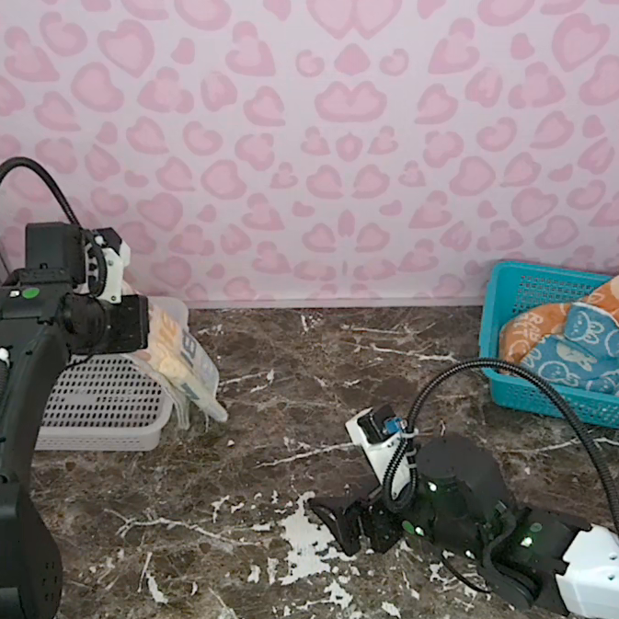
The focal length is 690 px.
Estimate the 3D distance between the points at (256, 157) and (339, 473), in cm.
49.4
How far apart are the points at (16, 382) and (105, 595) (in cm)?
44.3
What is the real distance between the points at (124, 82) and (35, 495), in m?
0.599
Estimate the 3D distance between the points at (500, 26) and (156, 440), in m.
0.750
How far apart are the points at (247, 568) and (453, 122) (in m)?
0.696
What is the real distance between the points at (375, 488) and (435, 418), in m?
0.390
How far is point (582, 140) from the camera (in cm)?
102.8
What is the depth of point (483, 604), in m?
0.886
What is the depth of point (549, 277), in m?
1.148
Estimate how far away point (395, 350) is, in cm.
116.9
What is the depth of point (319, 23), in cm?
90.8
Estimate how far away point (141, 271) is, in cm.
121.6
